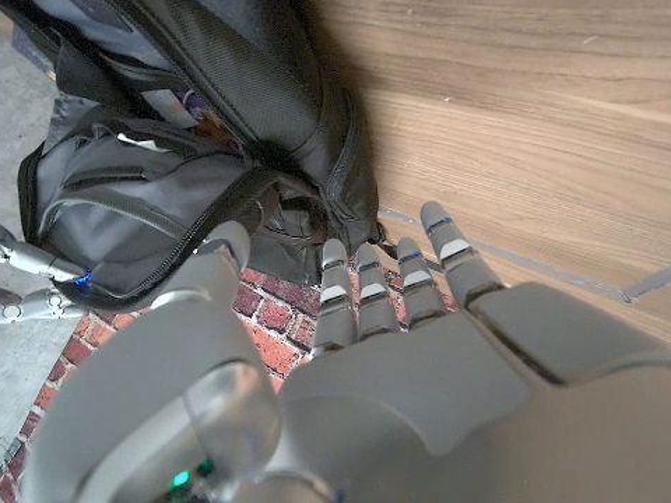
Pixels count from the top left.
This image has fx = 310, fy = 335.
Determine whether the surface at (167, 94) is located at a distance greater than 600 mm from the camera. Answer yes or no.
no
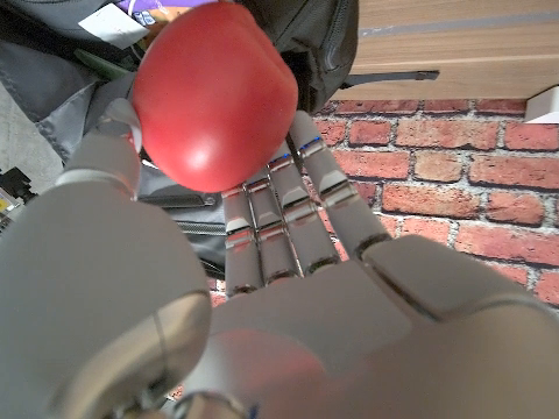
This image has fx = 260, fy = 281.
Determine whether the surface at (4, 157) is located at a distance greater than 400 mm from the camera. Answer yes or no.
yes
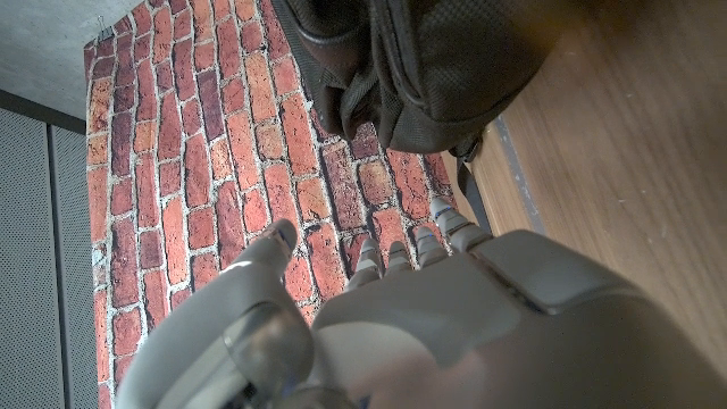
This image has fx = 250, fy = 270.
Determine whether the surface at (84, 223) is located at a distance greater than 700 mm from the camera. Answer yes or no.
yes
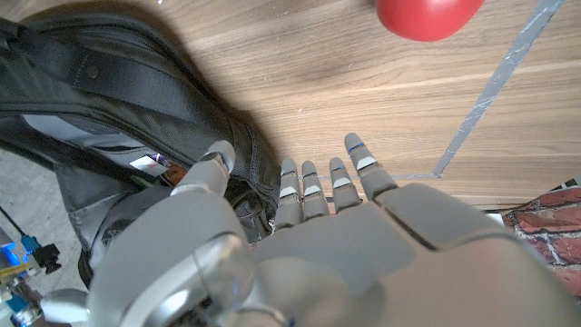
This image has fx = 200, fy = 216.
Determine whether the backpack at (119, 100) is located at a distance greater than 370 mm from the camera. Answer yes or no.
no
